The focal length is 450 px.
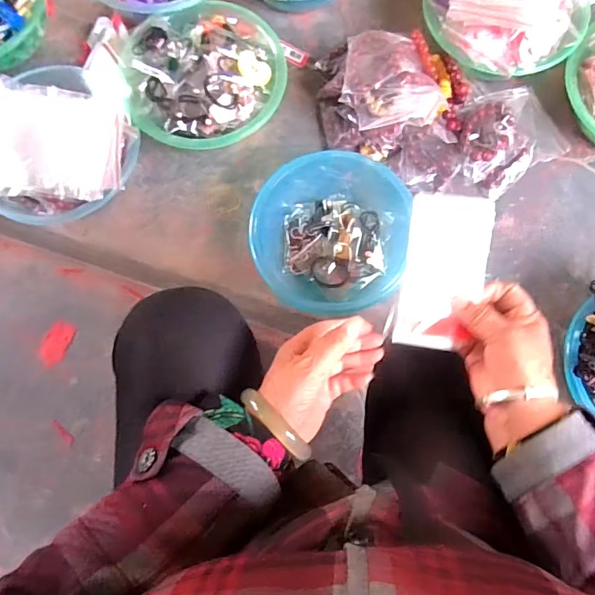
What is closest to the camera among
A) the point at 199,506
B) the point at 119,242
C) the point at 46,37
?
the point at 199,506

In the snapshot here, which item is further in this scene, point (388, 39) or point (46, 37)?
point (46, 37)

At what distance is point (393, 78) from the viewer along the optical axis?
0.63 m

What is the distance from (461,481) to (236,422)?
0.684 feet

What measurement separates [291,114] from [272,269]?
0.27 meters

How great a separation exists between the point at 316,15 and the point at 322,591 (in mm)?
832

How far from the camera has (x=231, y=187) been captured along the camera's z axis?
28.83 inches

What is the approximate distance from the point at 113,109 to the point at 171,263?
0.22m

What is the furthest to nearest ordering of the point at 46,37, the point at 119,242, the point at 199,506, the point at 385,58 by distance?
the point at 46,37 > the point at 119,242 > the point at 385,58 > the point at 199,506

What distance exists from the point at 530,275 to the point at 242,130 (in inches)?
18.45

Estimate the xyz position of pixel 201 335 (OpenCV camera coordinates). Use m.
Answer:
(-0.082, 0.036, 0.403)

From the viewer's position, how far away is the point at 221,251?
683 mm

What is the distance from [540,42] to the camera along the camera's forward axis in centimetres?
63.9

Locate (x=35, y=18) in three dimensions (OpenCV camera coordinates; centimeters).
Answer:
(-39.5, -42.1, 77.2)

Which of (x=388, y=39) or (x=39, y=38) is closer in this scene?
(x=388, y=39)

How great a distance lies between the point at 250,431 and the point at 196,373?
0.08m

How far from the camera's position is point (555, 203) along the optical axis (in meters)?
0.68

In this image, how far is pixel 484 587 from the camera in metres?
0.21

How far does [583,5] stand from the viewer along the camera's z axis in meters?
0.68

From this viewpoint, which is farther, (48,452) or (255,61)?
(48,452)

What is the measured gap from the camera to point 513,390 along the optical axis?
1.107 feet

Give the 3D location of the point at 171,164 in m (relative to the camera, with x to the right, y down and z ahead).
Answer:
(-0.189, -0.199, 0.738)

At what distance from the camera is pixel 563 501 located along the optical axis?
0.977 feet
